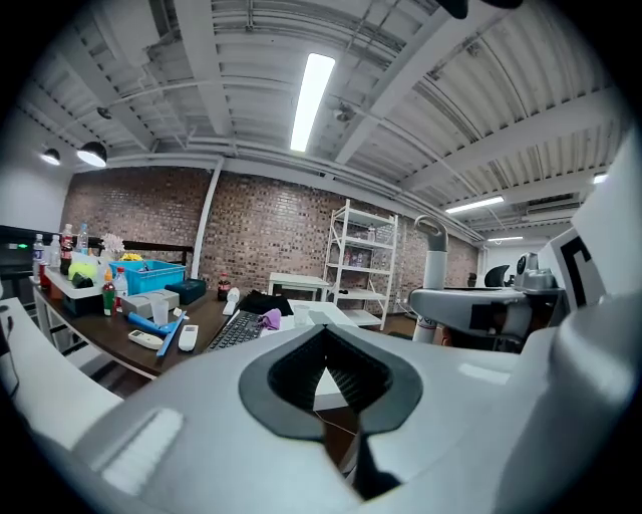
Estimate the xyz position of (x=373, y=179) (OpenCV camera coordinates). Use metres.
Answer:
(0.894, -1.274, 2.380)

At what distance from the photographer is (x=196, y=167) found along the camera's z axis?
196.1cm

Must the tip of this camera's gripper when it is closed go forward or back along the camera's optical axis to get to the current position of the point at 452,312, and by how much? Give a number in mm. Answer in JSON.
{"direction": "back", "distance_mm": 18}

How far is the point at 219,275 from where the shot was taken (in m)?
2.086

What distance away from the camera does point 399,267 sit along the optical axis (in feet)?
10.445

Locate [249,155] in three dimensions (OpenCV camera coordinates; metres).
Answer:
(-1.156, -1.566, 2.034)

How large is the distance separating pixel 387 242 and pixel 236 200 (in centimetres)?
292.5

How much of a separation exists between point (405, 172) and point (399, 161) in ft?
1.251

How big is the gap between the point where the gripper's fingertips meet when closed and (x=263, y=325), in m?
0.569

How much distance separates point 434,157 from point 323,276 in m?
2.469

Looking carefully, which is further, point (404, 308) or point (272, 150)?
point (404, 308)

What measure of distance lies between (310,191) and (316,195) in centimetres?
13.1

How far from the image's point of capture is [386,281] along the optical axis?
10.008 feet

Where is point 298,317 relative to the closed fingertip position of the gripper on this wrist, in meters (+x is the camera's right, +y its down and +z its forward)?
(-0.111, 0.233, 0.523)

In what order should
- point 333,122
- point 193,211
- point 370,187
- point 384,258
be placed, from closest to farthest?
point 333,122, point 193,211, point 370,187, point 384,258

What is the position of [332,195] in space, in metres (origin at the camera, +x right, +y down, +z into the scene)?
(0.205, -1.095, 2.750)

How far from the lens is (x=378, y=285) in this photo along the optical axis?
2.975m

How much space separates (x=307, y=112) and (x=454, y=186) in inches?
132.17

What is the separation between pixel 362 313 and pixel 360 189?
7.941ft

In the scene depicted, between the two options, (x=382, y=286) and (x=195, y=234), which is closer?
(x=195, y=234)

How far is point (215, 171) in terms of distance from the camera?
1.966 meters

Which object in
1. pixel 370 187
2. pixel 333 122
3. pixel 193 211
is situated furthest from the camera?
pixel 370 187

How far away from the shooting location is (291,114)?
163.4 cm

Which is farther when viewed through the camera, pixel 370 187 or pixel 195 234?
pixel 370 187

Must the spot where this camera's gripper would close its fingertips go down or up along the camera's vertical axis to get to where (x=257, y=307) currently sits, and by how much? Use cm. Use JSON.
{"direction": "down", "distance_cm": 22.9}

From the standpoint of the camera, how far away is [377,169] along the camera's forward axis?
2.658m

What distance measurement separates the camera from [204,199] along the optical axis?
2.053 metres
